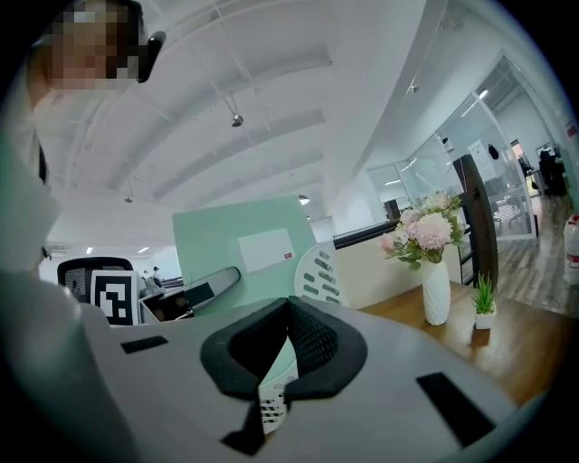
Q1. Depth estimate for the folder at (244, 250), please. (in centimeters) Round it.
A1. 21 centimeters.

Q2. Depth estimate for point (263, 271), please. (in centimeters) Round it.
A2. 21 centimeters.

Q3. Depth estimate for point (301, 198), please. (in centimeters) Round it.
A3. 376 centimeters.

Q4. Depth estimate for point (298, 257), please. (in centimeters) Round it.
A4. 24 centimeters.

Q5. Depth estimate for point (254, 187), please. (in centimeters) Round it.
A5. 462 centimeters.

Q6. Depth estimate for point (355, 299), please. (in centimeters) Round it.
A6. 47 centimeters.

